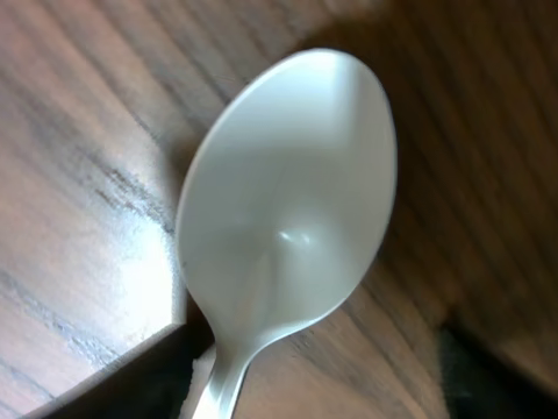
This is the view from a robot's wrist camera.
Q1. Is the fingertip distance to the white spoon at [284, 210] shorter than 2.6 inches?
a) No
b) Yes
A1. b

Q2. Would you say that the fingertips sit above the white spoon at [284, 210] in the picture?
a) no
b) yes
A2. a

